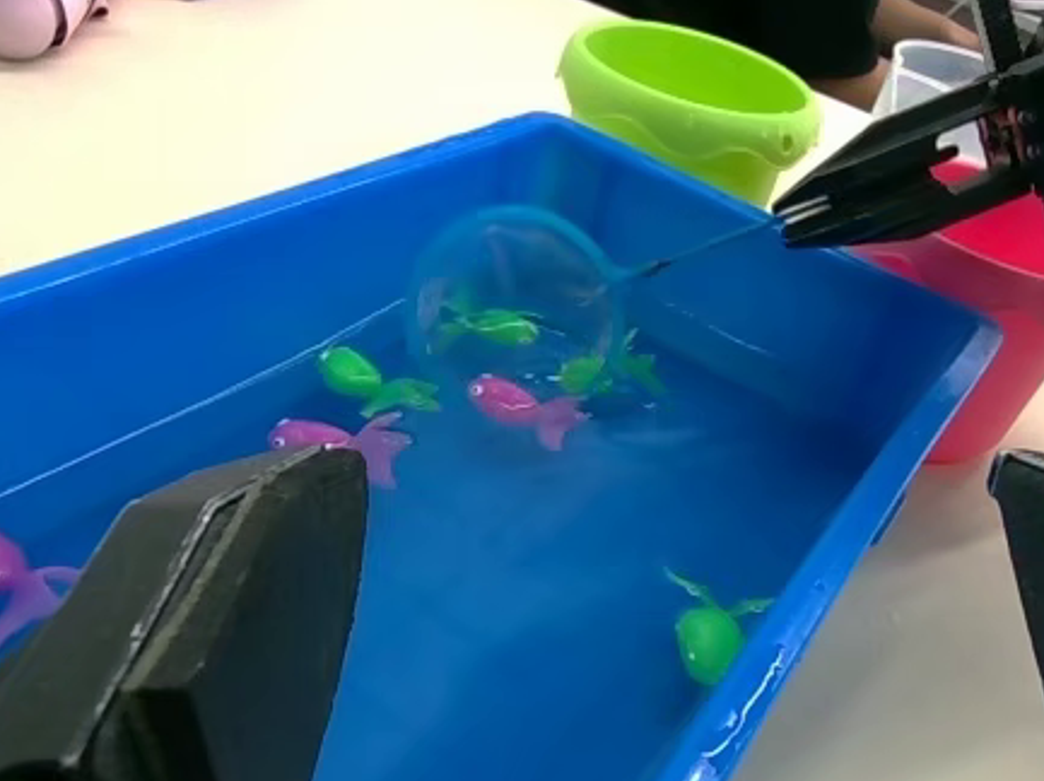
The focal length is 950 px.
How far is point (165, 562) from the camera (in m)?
0.065
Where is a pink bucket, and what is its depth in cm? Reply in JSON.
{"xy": [994, 273], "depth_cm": 30.6}
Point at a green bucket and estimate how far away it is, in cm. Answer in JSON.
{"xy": [710, 80], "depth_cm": 46.0}
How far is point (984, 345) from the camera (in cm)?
28.6
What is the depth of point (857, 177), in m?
0.293
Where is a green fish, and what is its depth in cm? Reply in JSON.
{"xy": [710, 635], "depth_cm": 25.6}
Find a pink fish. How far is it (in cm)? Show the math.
Pixel: (500, 396)
Endpoints: (478, 378), (569, 427)
Size in pixels = sqrt((569 - 478)^2 + (427 - 378)^2) = 103 px
Physical size: about 3.5 cm
Distance = focal length * physical size / size in pixels = 950 * 3.5 / 103 = 32.3 cm
